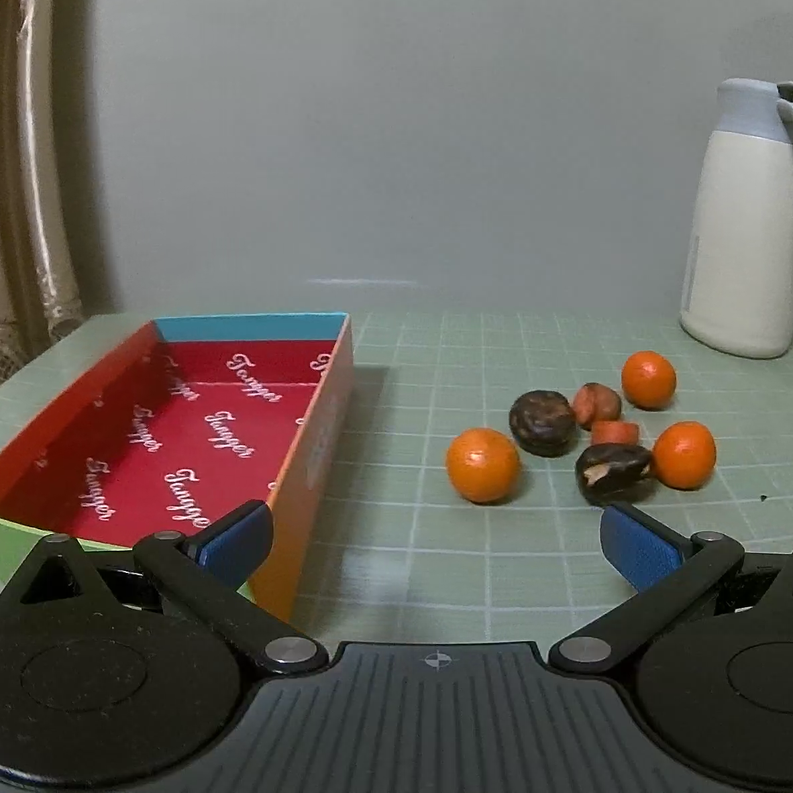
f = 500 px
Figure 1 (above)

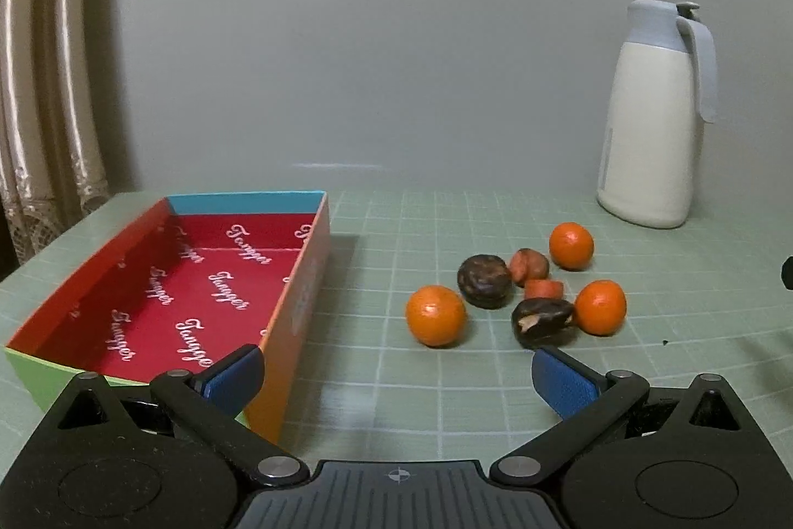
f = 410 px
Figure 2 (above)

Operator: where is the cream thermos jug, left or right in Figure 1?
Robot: Right.
